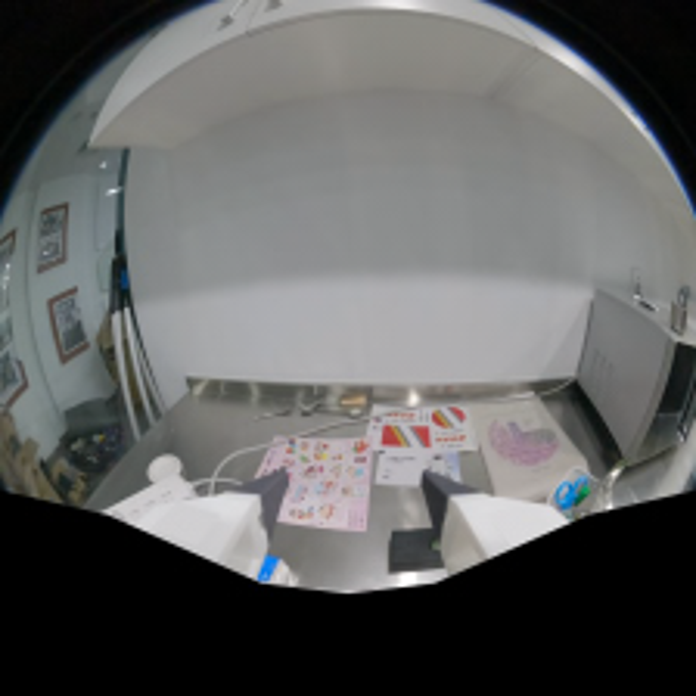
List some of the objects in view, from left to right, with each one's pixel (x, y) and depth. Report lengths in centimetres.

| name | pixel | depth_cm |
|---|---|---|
| pink sticker sheet | [327, 476] | 44.2 |
| white paper sheet | [405, 470] | 44.0 |

